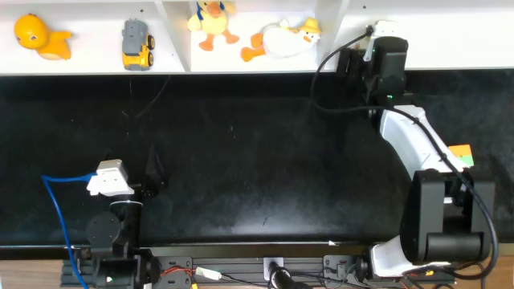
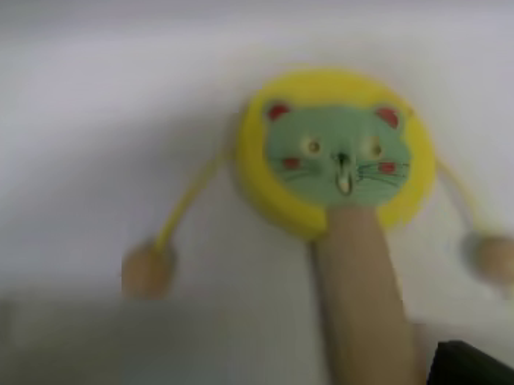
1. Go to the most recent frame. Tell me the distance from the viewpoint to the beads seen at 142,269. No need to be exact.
12 centimeters.
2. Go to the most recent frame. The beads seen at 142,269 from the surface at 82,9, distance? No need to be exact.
10 centimeters.
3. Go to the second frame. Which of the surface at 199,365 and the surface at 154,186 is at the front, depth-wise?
The surface at 199,365.
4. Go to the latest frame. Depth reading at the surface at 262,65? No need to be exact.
15 centimeters.
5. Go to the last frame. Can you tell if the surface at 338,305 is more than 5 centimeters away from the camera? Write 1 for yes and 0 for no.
1
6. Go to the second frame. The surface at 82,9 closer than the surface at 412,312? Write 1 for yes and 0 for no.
0
